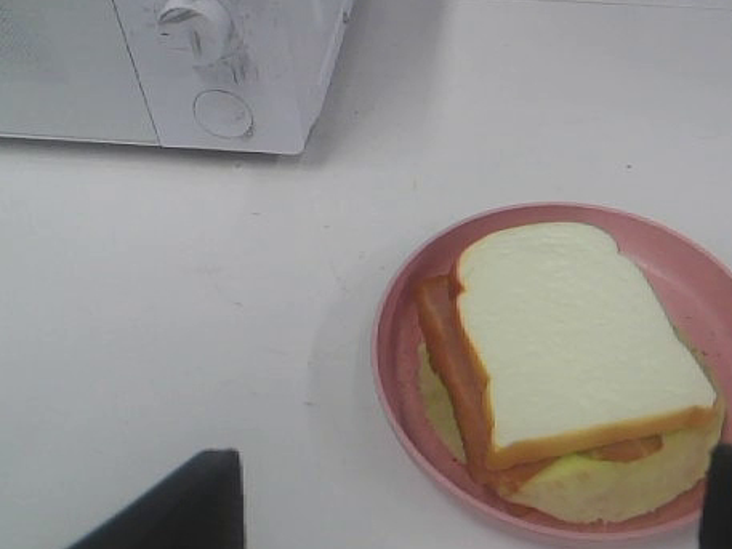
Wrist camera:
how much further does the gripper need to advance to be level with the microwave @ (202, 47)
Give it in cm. Approximately 36.5 cm.
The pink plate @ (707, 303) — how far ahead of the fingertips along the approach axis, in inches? Approximately 12.4 in.
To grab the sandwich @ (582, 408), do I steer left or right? Should be right.
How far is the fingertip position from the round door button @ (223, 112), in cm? 43.0 cm in a straight line.
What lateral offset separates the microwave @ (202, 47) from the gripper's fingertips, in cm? About 14.2 cm to the left.
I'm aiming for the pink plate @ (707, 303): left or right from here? Right for the pink plate @ (707, 303).
